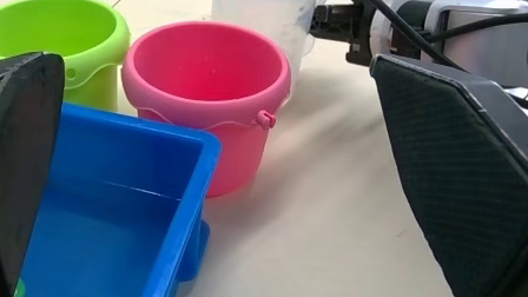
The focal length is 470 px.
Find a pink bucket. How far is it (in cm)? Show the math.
Location: (215, 77)
Opposite edges: (163, 27), (264, 145)
Span in the image = sqrt((264 - 163)**2 + (145 - 27)**2) = 155 px
Real span ~ 11.9 cm
Distance = focal length * real span / span in the image = 470 * 11.9 / 155 = 36.1 cm
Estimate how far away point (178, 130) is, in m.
0.280
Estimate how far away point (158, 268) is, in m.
0.206
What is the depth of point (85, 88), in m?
0.332
